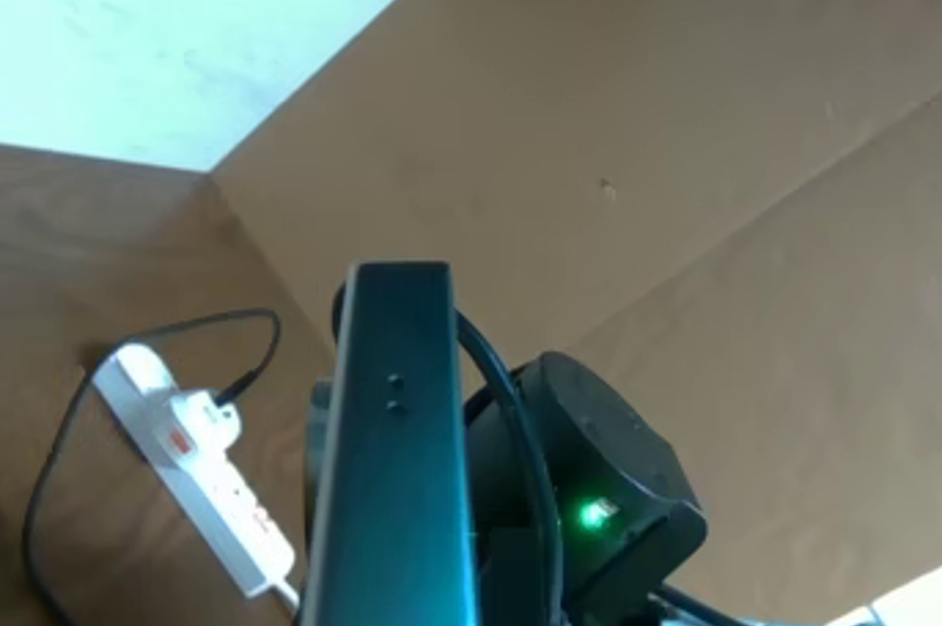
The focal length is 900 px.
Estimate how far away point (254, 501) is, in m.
0.69
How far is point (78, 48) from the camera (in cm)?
68.9
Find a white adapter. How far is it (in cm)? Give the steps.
Pixel: (179, 424)
Edges: (127, 347), (288, 569)
Size in the image = sqrt((288 - 127)^2 + (569 - 347)^2) = 274 px
Real size ≈ 20.5 cm
Distance = focal length * real size / size in the image = 900 * 20.5 / 274 = 67.3 cm
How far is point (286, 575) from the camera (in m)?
0.72
